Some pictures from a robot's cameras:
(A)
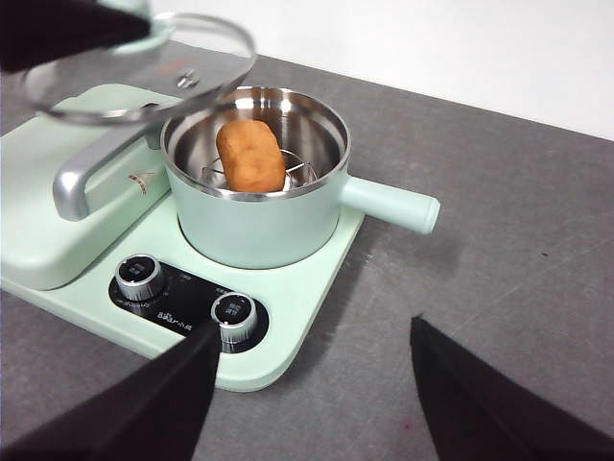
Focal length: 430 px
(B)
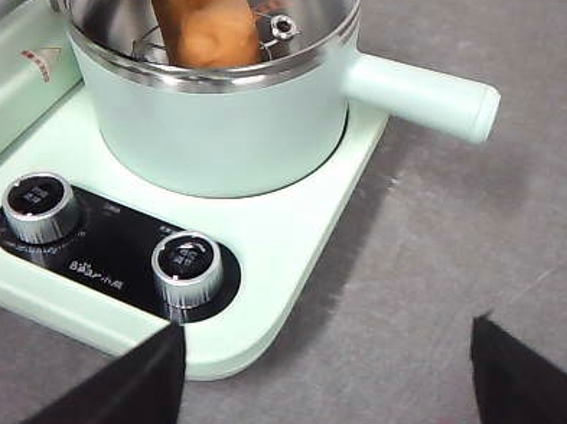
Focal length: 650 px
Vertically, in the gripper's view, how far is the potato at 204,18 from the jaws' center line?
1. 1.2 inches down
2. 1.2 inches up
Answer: 2
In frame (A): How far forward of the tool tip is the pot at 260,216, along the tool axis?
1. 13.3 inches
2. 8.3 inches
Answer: 2
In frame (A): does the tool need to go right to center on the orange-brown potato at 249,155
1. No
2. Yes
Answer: 1
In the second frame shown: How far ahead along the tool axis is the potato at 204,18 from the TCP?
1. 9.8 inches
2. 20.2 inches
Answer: 1
